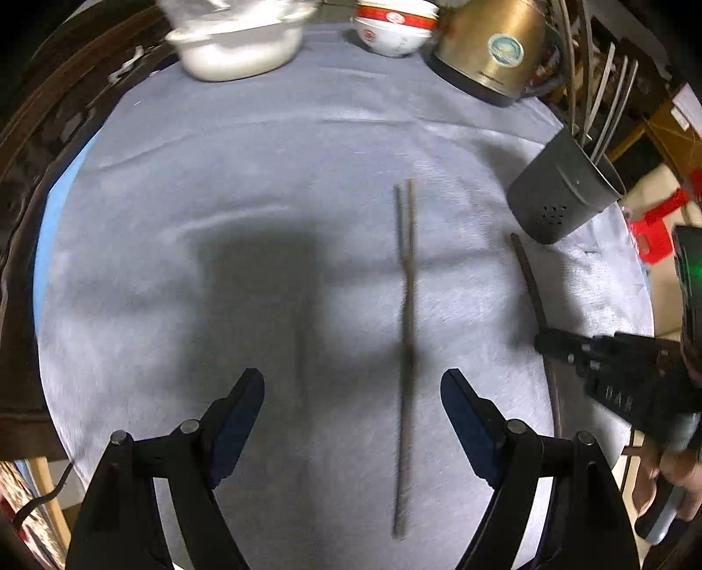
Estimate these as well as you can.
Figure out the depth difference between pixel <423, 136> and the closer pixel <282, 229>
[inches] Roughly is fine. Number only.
2
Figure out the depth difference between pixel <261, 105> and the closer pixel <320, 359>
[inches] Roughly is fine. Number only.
2
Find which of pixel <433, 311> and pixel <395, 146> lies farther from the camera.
pixel <395, 146>
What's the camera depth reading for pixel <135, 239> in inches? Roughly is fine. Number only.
6
